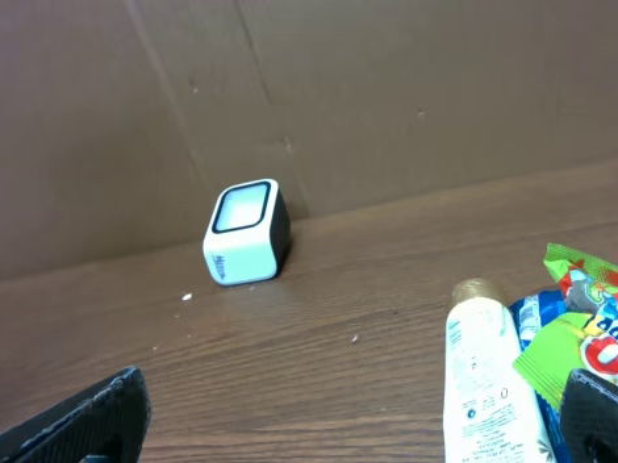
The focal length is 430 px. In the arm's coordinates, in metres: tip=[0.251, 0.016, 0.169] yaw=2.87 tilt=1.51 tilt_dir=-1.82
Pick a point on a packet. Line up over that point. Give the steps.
Packet: at (602, 290)
Spot straight below the gripper: below the picture
Error right in the picture ≈ 0.132 m
Error up in the picture ≈ 0.156 m
Picture right, in the arm's axes = (cos(yaw), sin(yaw)) = (cos(2.87), sin(2.87)) = (-0.963, 0.268)
Picture up, in the arm's axes = (-sin(yaw), cos(yaw)) = (-0.268, -0.963)
Move = error right × picture right + error up × picture up = 0.132 × (-0.963, 0.268) + 0.156 × (-0.268, -0.963) = (-0.169, -0.115) m
New position = tip + move = (0.251, 0.016) + (-0.169, -0.115) = (0.082, -0.099) m
Length of the move = √((-0.169)² + (-0.115)²) = 0.204 m
Lined up to begin with (within 0.02 m)? 0.204 ≥ 0.02, so no
